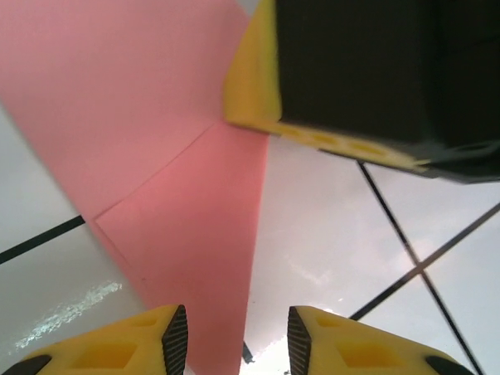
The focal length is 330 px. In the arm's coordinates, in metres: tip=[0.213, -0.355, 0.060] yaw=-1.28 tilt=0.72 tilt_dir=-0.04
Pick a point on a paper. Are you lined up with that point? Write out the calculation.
Paper: at (161, 124)
Spot straight below the gripper: (204, 303)
Error right in the image ≈ -0.022 m
Error up in the image ≈ 0.080 m
Image right, in the arm's axes = (cos(yaw), sin(yaw)) = (cos(-1.28), sin(-1.28)) = (0.287, -0.958)
Image up, in the arm's axes = (-sin(yaw), cos(yaw)) = (0.958, 0.287)
Move = error right × image right + error up × image up = -0.022 × (0.287, -0.958) + 0.080 × (0.958, 0.287) = (0.070, 0.044) m
Goal = tip + move = (0.213, -0.355) + (0.070, 0.044) = (0.283, -0.311) m
Length of the move = √(0.070² + 0.044²) = 0.083 m
Lined up (within 0.02 m)? 0.083 ≥ 0.02, so no
